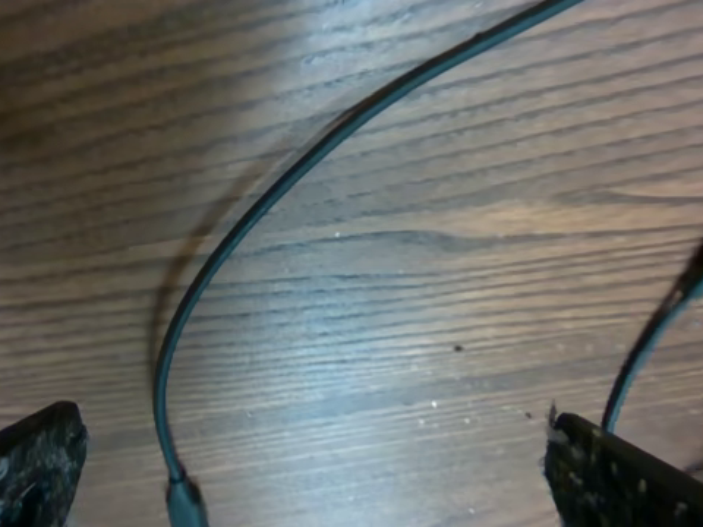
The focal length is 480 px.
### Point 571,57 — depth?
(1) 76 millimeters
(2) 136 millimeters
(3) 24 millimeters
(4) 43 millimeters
2

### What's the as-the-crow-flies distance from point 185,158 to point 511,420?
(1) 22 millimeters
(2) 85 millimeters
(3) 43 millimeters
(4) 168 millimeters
4

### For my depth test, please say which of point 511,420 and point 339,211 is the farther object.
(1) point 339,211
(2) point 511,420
2

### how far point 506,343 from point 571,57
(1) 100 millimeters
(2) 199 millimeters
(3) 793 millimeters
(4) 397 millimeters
1

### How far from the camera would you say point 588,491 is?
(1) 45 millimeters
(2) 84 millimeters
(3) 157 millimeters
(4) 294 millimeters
2

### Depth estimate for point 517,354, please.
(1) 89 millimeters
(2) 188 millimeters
2

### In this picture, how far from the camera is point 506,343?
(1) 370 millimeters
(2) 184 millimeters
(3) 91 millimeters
2

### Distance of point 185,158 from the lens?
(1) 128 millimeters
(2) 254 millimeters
1

